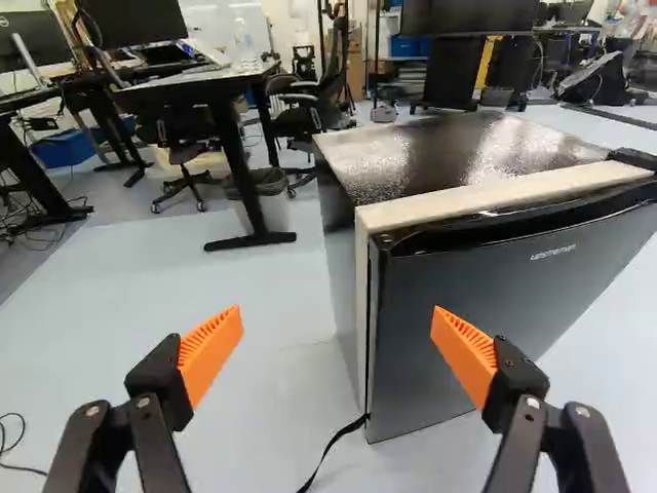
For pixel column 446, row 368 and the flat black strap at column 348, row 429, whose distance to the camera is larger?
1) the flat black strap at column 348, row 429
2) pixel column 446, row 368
1)
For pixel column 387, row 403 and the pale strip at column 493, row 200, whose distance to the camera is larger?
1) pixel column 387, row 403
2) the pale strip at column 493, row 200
1)
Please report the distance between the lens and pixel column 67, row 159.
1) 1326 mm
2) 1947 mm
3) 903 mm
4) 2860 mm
4)
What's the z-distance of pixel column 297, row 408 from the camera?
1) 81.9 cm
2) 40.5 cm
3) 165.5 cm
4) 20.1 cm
1)
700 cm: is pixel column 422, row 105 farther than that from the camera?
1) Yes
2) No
2)
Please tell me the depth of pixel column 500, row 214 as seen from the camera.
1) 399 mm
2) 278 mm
2)
